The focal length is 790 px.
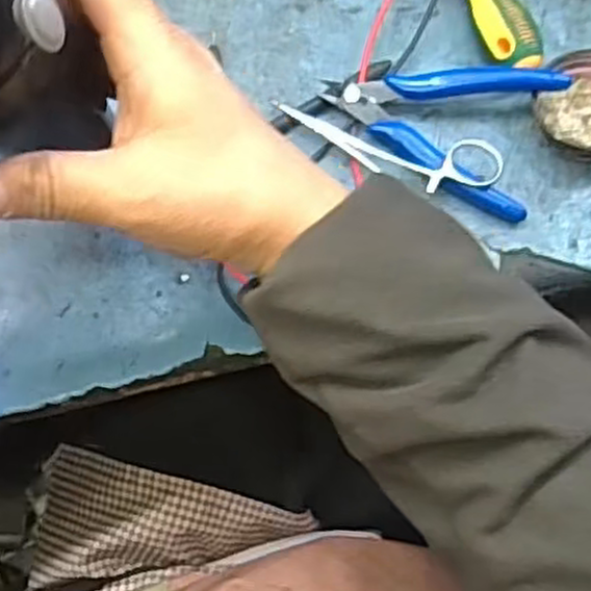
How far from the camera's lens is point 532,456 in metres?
0.29

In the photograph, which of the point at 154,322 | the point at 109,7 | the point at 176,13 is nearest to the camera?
the point at 109,7

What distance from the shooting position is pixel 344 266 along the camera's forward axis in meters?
0.29

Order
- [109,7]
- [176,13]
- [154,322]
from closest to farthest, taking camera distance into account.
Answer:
[109,7]
[154,322]
[176,13]

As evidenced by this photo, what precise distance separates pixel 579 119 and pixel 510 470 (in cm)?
23.3

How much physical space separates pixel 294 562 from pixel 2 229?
230 mm

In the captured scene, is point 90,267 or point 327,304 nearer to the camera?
point 327,304

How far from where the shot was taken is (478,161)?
442mm

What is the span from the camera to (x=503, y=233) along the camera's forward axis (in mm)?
428

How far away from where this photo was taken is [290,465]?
0.52 m

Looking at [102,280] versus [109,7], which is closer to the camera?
[109,7]

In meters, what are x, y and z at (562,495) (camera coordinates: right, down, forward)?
(0.095, 0.072, 0.300)

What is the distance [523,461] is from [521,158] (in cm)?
20.6

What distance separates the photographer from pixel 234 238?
0.960ft

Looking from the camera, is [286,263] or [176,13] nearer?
[286,263]

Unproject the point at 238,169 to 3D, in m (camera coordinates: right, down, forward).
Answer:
(-0.021, -0.046, 0.285)

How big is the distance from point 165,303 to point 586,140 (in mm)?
238

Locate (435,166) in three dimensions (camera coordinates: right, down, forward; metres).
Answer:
(0.072, -0.068, 0.425)

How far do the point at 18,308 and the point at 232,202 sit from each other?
0.17m

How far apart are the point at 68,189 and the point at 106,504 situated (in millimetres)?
293

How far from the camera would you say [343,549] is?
15.68 inches

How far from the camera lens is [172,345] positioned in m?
0.40

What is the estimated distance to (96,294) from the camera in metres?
0.40
